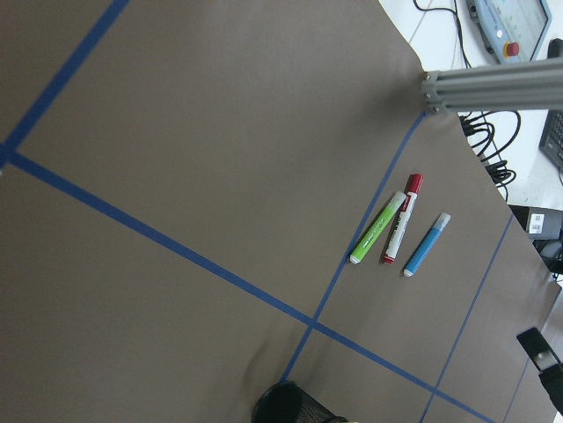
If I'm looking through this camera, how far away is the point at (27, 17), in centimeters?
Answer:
approx. 31.0 cm
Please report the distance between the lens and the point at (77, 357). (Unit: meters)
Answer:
approx. 0.374 m
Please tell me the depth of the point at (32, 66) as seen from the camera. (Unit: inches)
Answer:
approx. 12.5 in
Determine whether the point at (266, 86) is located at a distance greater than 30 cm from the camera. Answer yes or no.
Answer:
yes
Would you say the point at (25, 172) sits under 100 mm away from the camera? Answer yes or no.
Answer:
no
